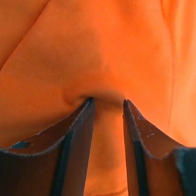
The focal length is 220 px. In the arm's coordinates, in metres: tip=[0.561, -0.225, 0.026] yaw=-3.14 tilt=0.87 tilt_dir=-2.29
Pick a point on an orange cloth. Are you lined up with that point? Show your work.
Orange cloth: at (106, 53)
Going straight down, the gripper lands at: (106, 104)
Error right in the picture ≈ -0.003 m
Error up in the picture ≈ 0.034 m
Picture right, in the arm's axes = (cos(yaw), sin(yaw)) = (cos(-3.14), sin(-3.14)) = (-1.000, -0.002)
Picture up, in the arm's axes = (-sin(yaw), cos(yaw)) = (0.002, -1.000)
Move = error right * picture right + error up * picture up = -0.003 * (-1.000, -0.002) + 0.034 * (0.002, -1.000) = (0.003, -0.034) m
Target = tip + move = (0.561, -0.225) + (0.003, -0.034) = (0.564, -0.259) m
Distance to move = sqrt(0.003^2 + (-0.034)^2) = 0.034 m
Lined up (within 0.02 m)? 0.034 >= 0.02, so no
